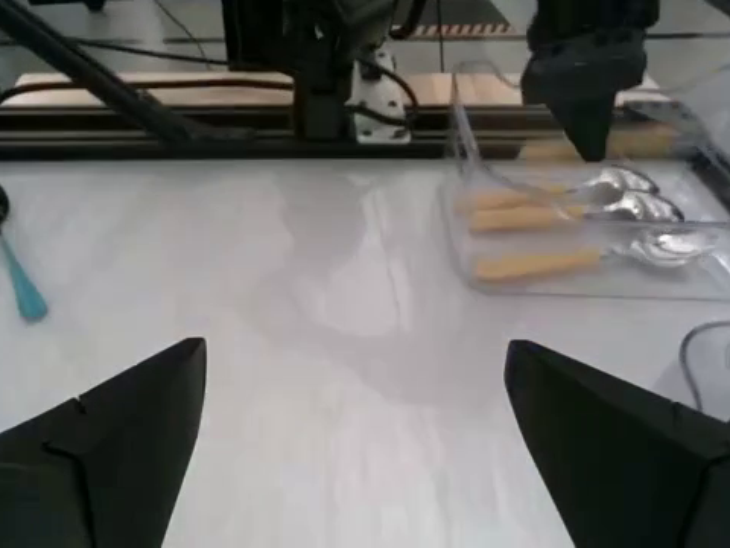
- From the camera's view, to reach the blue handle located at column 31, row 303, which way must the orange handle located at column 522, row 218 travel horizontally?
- Left
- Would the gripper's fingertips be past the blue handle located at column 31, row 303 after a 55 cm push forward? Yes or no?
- Yes
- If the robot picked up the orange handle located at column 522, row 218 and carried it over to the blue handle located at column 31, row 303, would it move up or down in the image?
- Down
